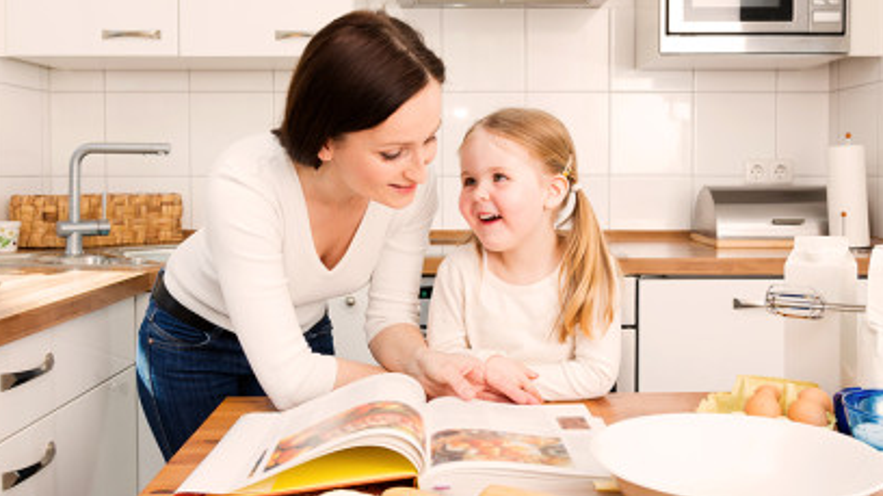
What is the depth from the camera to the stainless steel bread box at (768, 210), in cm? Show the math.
Edges: (693, 212), (827, 212)
Actual span across the line of sight ≈ 38.0 cm
Span in the image = 827 - 693 = 134 px
Focal length ≈ 830 px
Depth = focal length * actual span / span in the image = 830 * 38.0 / 134 = 235.4 cm
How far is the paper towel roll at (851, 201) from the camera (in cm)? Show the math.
Edges: (845, 142), (851, 248)
Actual span across the line of sight ≈ 29.2 cm
Span in the image = sqrt((851 - 845)^2 + (248 - 142)^2) = 106 px
Depth = focal length * actual span / span in the image = 830 * 29.2 / 106 = 228.6 cm
